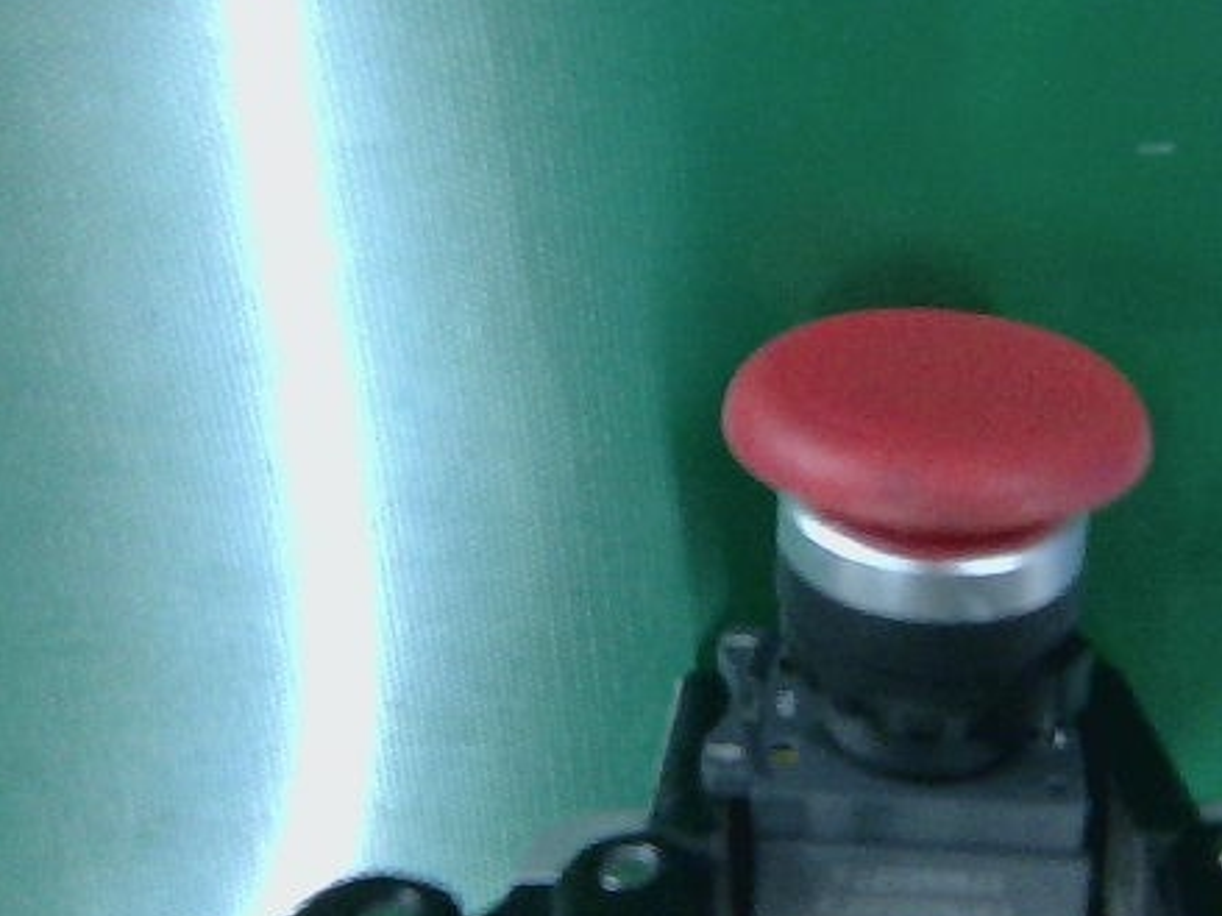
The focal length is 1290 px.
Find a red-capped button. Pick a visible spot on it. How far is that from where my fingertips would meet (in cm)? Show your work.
Where the fingertips would meet: at (899, 747), depth ≈ 16.0 cm
Red-capped button: at (945, 432), depth ≈ 12.1 cm
Ahead = object depth − fingertip depth = 12.1 − 16.0 = -3.9 cm
Right of the fingertips ≈ 0.1 cm
Down from the fingertips ≈ -4.3 cm
Distance = √(ahead² + right² + down²) = √((-3.9)² + 0.1² + (-4.3)²) = 5.8 cm
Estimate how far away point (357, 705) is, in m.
0.16
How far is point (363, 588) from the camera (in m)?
0.15
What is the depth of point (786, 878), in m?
0.13
